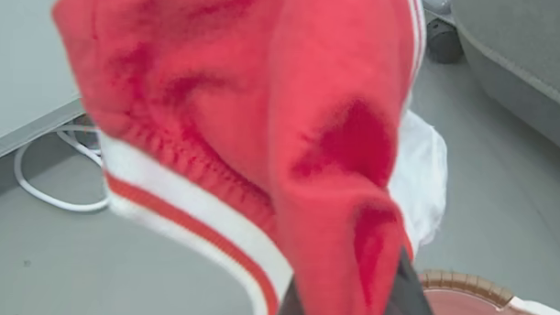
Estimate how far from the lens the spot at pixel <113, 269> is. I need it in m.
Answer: 0.483m
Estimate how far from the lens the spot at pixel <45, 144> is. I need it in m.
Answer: 0.608m
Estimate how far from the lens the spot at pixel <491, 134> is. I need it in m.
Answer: 0.522m
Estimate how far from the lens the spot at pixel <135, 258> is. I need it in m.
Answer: 0.487m
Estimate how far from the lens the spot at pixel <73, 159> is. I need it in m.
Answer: 0.587m
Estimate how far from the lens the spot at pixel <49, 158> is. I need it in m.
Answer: 0.592m
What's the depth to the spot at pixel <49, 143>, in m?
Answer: 0.608m
